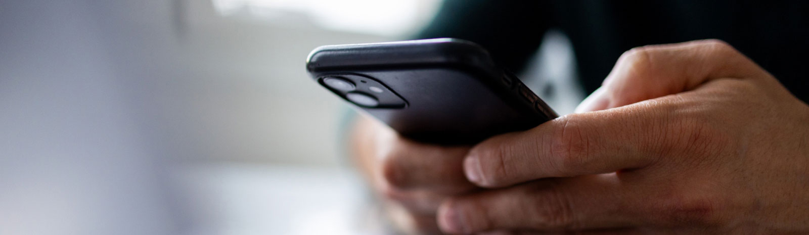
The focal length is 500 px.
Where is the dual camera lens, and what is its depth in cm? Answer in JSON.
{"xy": [363, 91], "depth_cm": 23.6}
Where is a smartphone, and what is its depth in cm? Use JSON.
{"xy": [431, 89], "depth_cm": 21.4}
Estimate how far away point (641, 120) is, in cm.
23.7
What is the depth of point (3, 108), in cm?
35.1
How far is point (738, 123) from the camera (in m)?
0.24
